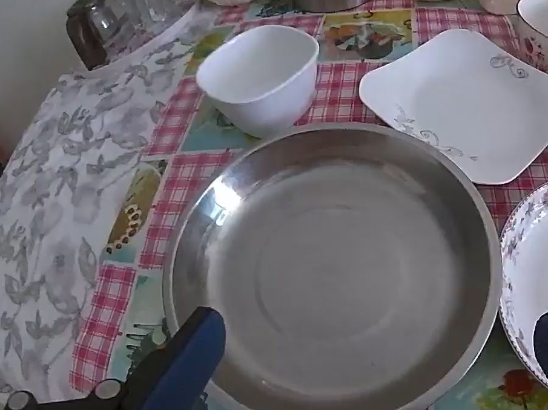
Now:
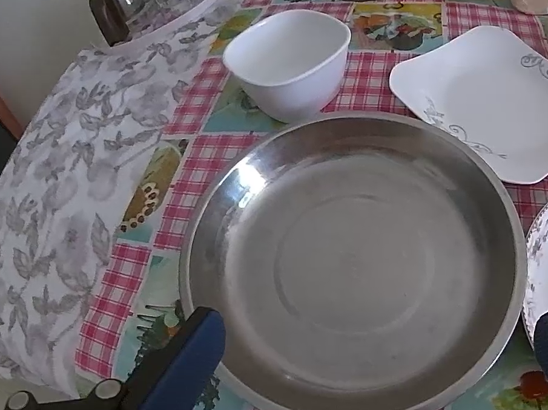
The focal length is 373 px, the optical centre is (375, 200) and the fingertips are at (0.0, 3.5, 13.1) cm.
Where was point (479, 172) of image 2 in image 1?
[450, 175]
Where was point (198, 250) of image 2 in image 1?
[179, 268]
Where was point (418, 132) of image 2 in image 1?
[388, 140]
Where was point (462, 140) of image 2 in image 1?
[433, 145]
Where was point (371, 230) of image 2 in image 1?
[346, 239]
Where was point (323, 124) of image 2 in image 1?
[295, 138]
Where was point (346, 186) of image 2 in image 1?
[319, 197]
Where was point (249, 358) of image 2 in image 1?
[235, 372]
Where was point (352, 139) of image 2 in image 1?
[323, 150]
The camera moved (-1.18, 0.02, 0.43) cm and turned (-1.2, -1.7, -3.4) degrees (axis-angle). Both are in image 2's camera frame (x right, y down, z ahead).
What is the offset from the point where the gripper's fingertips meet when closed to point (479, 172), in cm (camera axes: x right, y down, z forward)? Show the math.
Match in image 1: (450, 175)
Lens distortion: too large to triangulate
Estimated depth ≈ 26.5 cm
Right of the camera ≈ 7.6 cm
Down from the camera ≈ -2.0 cm
Offset = (right, down, depth) - fingertips = (7.6, -2.0, 26.5) - (0.0, 3.5, 13.1) = (7.6, -5.5, 13.4) cm
Between the fingers? no
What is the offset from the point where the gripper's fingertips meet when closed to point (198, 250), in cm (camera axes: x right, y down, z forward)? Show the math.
Match in image 1: (179, 268)
Lens distortion: too large to triangulate
Estimated depth ≈ 24.3 cm
Right of the camera ≈ -12.7 cm
Down from the camera ≈ 3.6 cm
Offset = (right, down, depth) - fingertips = (-12.7, 3.6, 24.3) - (0.0, 3.5, 13.1) = (-12.7, 0.1, 11.2) cm
Between the fingers? no
